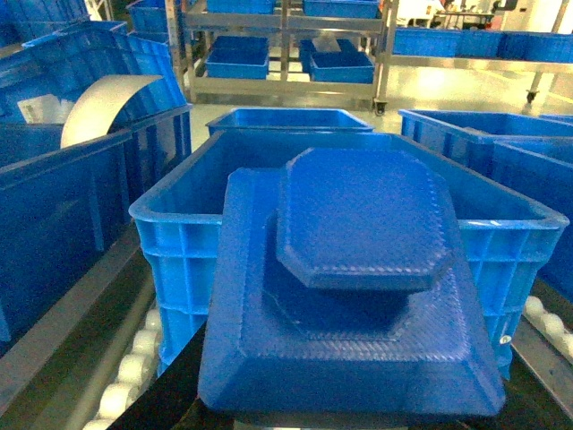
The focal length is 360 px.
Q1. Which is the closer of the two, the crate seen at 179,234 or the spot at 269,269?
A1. The spot at 269,269.

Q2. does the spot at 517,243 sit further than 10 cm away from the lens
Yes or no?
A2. Yes.

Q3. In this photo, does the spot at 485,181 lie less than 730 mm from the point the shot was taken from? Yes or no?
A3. Yes.

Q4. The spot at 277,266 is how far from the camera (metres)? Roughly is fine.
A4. 0.06 m.

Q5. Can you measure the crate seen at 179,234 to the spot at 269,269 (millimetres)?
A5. 200 mm.

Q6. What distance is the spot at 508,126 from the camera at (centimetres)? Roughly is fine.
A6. 107 cm.

